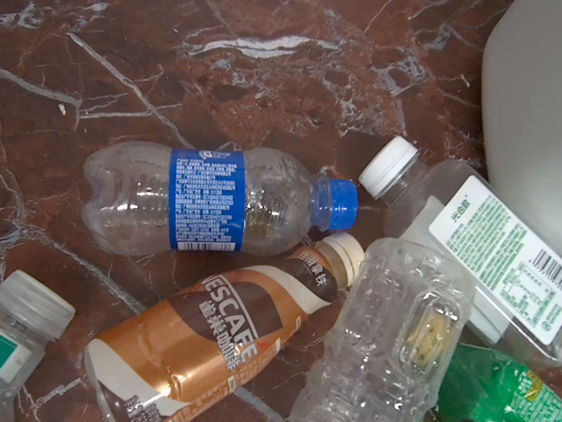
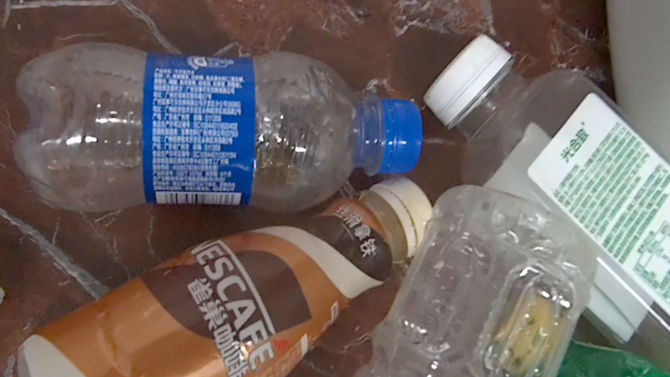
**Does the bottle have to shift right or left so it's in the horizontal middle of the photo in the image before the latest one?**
right

